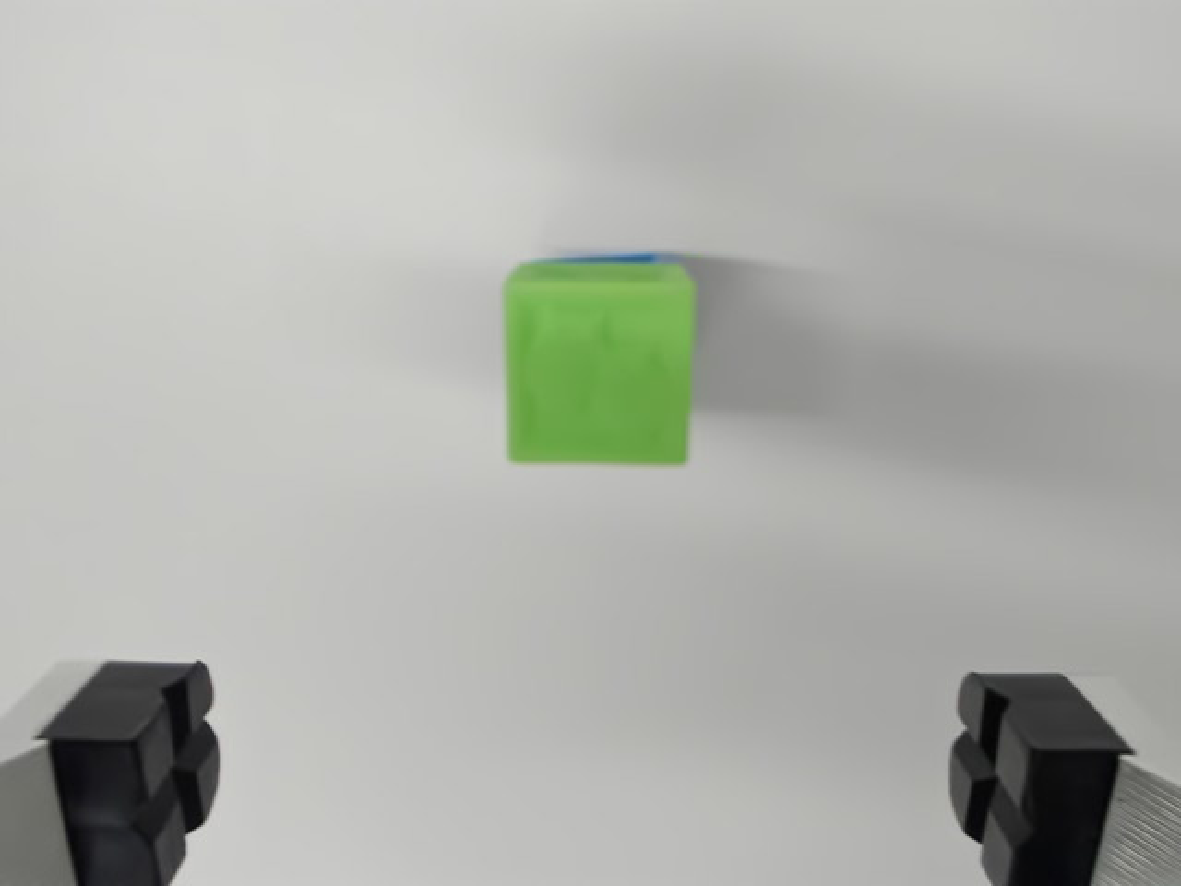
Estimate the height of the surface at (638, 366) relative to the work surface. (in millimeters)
106 millimeters.
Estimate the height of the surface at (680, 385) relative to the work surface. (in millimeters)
107 millimeters.
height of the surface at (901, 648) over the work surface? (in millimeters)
0 millimeters.
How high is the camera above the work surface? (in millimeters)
370 millimeters.
